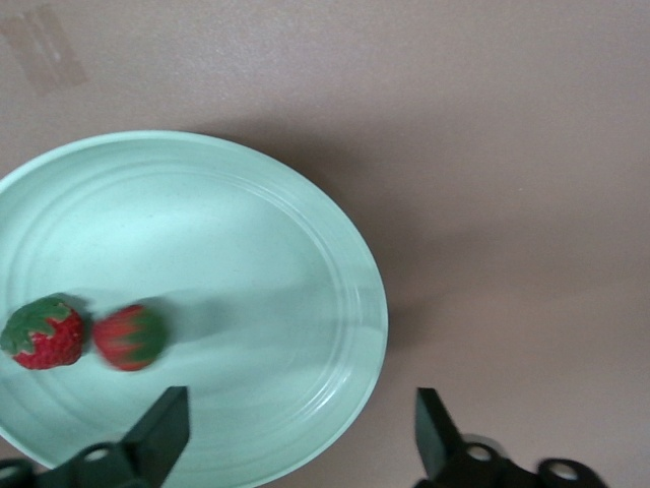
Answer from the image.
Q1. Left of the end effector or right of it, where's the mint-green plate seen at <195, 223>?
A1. left

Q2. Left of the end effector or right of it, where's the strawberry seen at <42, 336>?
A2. left

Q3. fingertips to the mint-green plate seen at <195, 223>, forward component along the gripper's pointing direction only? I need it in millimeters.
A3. 30

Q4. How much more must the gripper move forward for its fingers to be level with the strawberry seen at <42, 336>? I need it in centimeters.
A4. 1.6

